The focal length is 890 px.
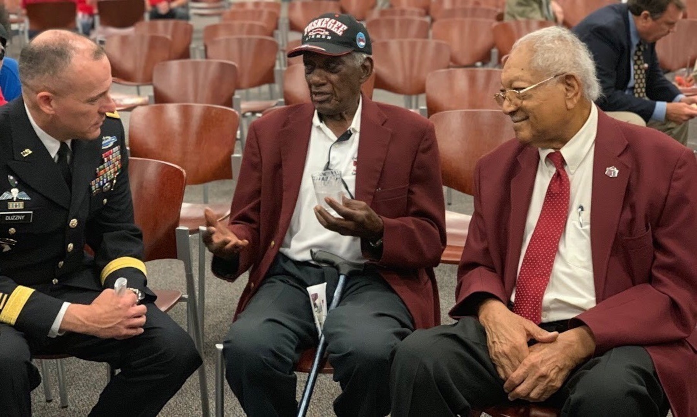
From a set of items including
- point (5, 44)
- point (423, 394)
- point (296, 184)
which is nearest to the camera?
point (423, 394)

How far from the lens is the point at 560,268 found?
7.43 ft

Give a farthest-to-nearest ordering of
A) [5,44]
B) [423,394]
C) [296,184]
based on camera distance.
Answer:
1. [5,44]
2. [296,184]
3. [423,394]

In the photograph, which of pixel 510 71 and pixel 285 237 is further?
pixel 285 237

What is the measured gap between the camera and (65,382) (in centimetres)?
310

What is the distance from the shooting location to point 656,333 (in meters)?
2.11

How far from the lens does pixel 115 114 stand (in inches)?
107

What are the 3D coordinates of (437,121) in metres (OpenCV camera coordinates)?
(0.35, -0.34, 3.52)

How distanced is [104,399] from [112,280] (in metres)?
0.34

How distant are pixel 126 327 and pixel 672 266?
1394mm

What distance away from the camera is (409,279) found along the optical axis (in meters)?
2.63

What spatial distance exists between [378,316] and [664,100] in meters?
2.76

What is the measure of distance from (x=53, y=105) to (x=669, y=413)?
2.08m

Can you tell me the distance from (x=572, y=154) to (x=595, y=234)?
221mm

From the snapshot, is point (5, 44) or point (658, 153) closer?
point (658, 153)

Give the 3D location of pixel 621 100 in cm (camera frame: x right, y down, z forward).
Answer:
(135, -53, 439)

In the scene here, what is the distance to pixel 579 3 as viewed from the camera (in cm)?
812

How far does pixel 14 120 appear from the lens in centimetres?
246

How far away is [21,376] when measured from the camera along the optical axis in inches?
88.8

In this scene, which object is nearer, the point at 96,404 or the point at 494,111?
the point at 96,404

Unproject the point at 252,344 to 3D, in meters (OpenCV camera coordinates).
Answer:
(-0.25, 0.36, 2.36)

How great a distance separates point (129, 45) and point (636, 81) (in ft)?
12.0

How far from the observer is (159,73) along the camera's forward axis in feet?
16.8
